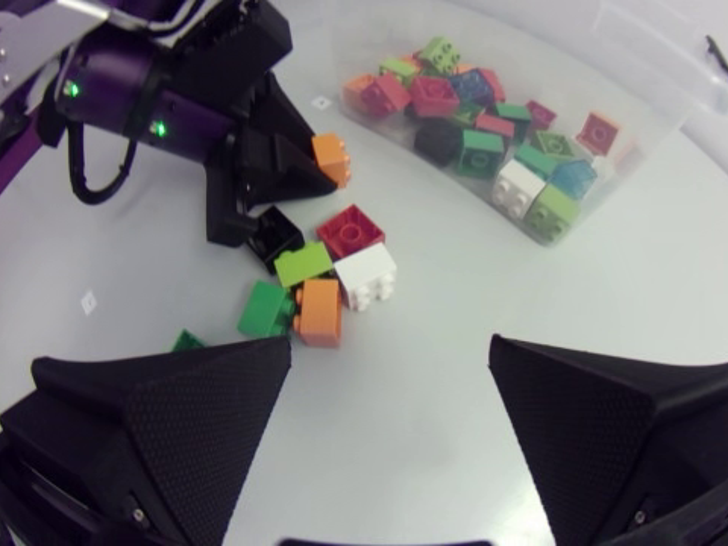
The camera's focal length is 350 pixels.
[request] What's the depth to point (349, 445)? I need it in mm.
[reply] 182 millimetres
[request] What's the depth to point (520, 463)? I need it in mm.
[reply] 171 millimetres
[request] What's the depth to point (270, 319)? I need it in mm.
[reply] 184 millimetres
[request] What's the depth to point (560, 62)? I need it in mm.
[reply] 121 millimetres
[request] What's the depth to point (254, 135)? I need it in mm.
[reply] 174 millimetres
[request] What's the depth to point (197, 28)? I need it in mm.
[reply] 133 millimetres
